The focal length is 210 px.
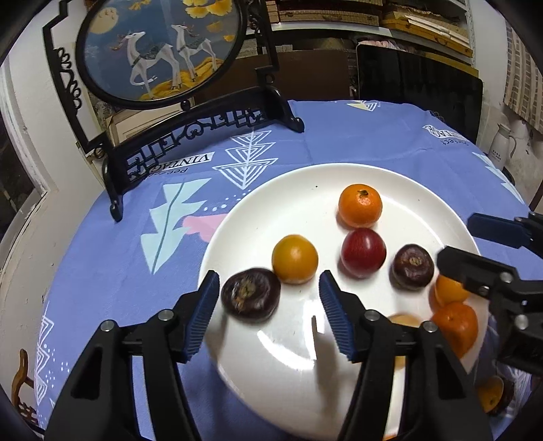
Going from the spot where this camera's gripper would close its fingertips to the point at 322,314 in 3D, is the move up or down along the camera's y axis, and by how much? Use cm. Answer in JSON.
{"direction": "down", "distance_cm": 3.6}

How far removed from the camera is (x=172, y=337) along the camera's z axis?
0.065 meters

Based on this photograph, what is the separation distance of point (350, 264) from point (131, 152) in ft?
1.240

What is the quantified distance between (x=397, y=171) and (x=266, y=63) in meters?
0.937

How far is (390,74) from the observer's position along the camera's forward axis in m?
1.615

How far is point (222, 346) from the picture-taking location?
0.119m

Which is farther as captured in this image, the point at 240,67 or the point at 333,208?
the point at 240,67

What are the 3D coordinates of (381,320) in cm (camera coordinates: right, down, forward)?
(4.6, 4.0, 6.9)

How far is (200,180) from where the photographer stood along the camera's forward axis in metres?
0.305

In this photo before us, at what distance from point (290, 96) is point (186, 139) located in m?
0.814

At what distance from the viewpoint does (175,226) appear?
244mm

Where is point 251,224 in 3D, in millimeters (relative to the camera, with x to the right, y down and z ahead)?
(-16, 1, 197)

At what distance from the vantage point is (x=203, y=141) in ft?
1.230

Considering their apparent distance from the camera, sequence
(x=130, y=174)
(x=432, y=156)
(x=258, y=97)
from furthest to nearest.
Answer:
(x=258, y=97)
(x=130, y=174)
(x=432, y=156)

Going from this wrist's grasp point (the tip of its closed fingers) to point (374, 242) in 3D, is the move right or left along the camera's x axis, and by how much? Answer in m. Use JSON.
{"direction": "right", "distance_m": 0.079}

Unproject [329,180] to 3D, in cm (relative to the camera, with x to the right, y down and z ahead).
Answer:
(6.8, -4.7, 22.5)

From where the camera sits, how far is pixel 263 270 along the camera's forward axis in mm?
154

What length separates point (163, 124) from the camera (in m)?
0.304

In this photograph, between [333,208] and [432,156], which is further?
[432,156]

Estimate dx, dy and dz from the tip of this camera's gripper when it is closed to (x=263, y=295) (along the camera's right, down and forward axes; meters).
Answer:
(-0.003, 0.016, 0.010)

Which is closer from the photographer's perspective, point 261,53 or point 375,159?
point 375,159

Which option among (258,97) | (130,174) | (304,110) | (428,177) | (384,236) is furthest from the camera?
(304,110)

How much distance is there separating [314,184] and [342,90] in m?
0.987

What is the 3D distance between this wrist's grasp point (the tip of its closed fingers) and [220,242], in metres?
0.062

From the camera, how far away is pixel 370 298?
0.148m

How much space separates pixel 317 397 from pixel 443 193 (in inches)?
11.15

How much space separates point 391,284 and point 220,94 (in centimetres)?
111.8
